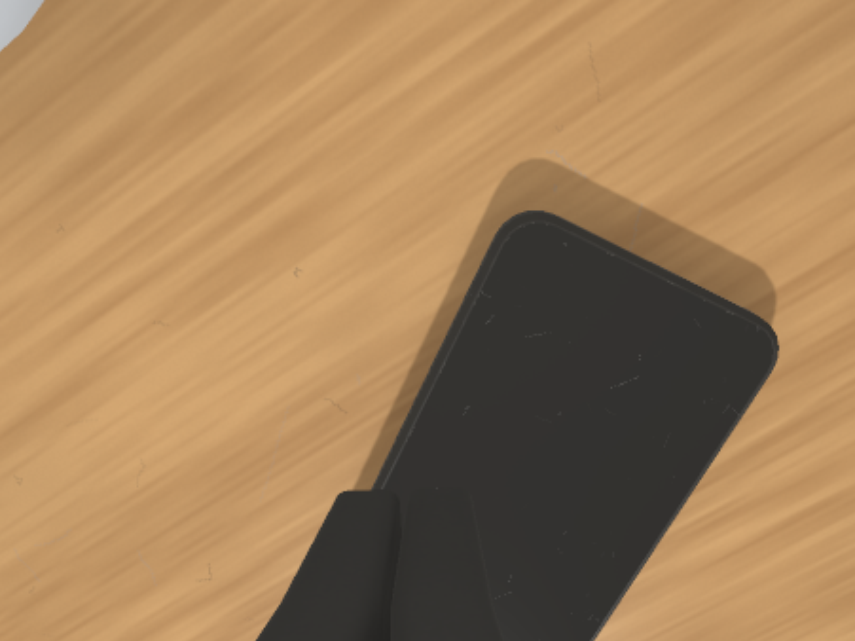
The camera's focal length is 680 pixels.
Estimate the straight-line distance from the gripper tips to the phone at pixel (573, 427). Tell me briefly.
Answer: Around 2.8 inches, I'd say.
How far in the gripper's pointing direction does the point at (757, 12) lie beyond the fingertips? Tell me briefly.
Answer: The point at (757, 12) is 2.7 inches ahead.
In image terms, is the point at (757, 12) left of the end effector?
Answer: No
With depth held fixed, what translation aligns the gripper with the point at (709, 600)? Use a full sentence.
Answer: The move is 3.0 inches to the right and 2.5 inches down.
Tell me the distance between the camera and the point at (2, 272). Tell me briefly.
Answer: 6.1 inches.
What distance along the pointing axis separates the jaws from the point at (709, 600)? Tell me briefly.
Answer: 2.8 inches more.
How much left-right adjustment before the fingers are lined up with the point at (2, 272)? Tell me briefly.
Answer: Something like 3.9 inches to the left.
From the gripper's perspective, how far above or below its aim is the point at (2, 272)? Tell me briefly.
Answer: Shift 1.1 inches up to line up.
